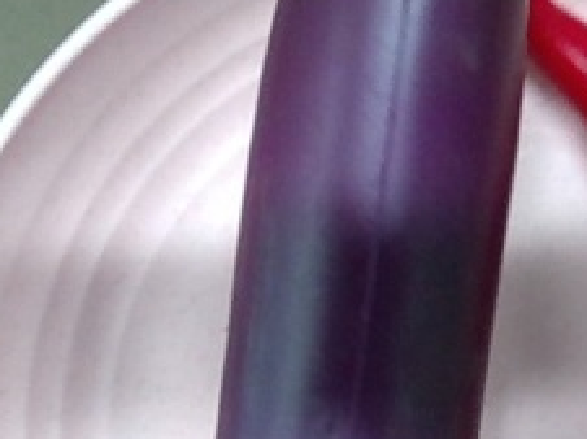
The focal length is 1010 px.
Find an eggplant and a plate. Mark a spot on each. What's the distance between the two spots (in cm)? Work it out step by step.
Eggplant: pixel (398, 53), depth: about 13.2 cm
Plate: pixel (63, 346), depth: about 17.9 cm
Offset in the image plane: about 7.5 cm
Depth offset = 17.9 - 13.2 = 4.7 cm
Straight-line distance = sqrt(offset in the image plane^2 + depth offset^2) = sqrt(7.5^2 + 4.7^2) = 8.9 cm
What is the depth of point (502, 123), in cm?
14.3
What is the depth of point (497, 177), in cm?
14.3
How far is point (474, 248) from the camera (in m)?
0.139
